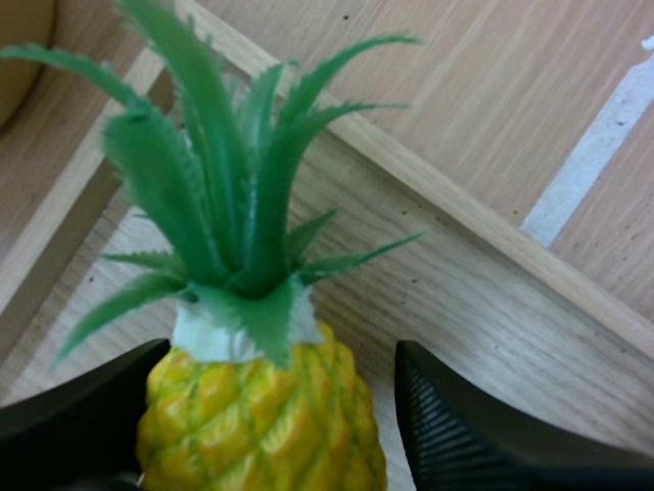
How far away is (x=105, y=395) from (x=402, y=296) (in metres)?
0.08

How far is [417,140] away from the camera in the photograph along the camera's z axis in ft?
0.44

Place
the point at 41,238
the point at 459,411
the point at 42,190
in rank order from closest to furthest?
the point at 459,411
the point at 41,238
the point at 42,190

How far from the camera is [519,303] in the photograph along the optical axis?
4.91 inches

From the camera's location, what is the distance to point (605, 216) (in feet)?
0.43

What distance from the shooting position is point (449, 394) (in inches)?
3.17

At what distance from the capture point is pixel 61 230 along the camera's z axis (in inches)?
4.63

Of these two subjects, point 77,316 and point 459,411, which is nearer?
point 459,411

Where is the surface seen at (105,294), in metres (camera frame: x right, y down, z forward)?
(-0.074, 0.015, 0.131)

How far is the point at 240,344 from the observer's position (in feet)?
0.26

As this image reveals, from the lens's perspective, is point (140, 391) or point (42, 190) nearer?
point (140, 391)

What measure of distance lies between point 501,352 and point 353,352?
47mm

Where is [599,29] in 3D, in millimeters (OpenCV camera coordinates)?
(88, -72, 129)

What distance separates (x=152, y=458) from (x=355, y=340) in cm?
6.7

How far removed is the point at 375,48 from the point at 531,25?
0.05 m

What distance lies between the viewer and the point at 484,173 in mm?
132

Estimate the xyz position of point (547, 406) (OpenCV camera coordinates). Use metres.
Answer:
(0.069, 0.050, 0.126)

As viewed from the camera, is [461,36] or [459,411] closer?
[459,411]

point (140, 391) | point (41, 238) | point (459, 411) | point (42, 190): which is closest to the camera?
point (459, 411)

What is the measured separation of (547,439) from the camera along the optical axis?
6.2 centimetres

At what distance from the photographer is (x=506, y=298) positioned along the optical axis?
125 mm

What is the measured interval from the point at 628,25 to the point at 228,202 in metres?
0.14

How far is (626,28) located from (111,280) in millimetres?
188
